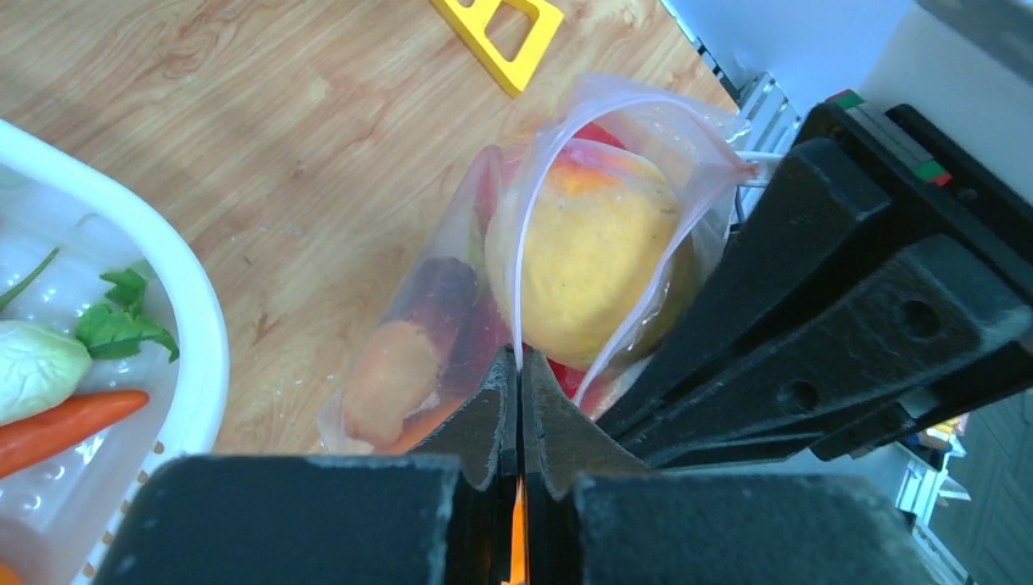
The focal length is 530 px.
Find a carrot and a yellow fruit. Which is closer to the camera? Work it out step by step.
Carrot: pixel (51, 432), depth ≈ 28.1 cm
Yellow fruit: pixel (608, 207), depth ≈ 15.7 cm
Depths: 15.7 < 28.1
Answer: yellow fruit
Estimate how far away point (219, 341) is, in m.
0.22
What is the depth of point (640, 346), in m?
0.17
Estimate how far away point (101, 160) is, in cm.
32.3
